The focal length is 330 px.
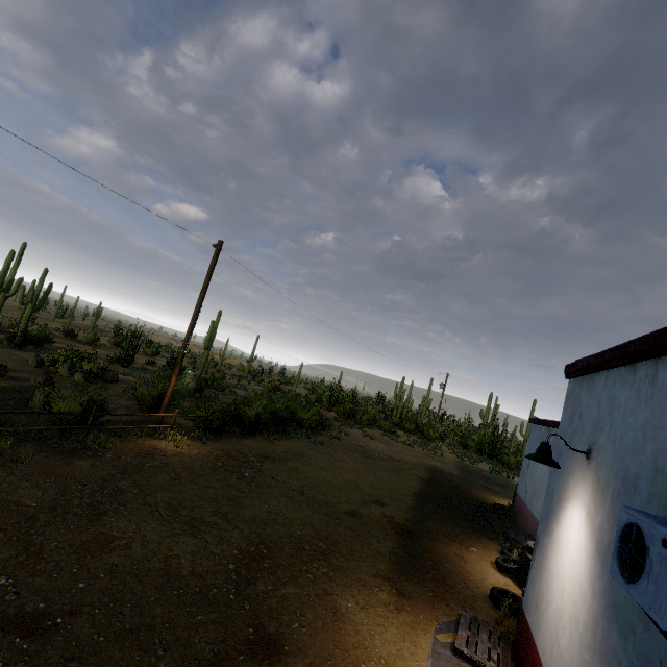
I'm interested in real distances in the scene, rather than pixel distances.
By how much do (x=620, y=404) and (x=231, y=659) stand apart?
18.6 ft

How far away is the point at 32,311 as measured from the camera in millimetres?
27062

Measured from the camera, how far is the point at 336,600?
571cm

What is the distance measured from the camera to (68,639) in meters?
3.78

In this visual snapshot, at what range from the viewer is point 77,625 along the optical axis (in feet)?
13.0

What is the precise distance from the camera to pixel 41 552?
4938mm

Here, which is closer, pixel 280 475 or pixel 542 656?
pixel 542 656

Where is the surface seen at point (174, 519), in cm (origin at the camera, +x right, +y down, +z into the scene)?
(-321, 376, 673)

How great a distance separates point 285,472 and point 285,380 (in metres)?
65.6

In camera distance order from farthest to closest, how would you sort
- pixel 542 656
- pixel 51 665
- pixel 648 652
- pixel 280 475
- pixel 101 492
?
pixel 280 475, pixel 101 492, pixel 542 656, pixel 51 665, pixel 648 652

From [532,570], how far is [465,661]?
177 centimetres

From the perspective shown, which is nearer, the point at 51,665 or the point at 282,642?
the point at 51,665

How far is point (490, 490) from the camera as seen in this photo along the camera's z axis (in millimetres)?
18859

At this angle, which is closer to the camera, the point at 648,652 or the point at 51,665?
the point at 648,652

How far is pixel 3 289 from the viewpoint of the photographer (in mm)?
25609

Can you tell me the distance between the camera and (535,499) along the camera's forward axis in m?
12.2

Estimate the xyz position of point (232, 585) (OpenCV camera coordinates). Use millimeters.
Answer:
(-1616, 4045, 5359)

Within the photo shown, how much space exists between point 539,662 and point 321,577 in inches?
136

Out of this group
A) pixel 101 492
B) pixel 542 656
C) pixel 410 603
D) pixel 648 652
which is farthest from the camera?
pixel 101 492

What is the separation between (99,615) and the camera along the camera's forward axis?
4.18m

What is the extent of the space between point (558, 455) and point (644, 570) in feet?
13.2

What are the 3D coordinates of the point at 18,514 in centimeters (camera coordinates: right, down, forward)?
(-536, 307, 567)

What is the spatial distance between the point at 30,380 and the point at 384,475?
56.2ft
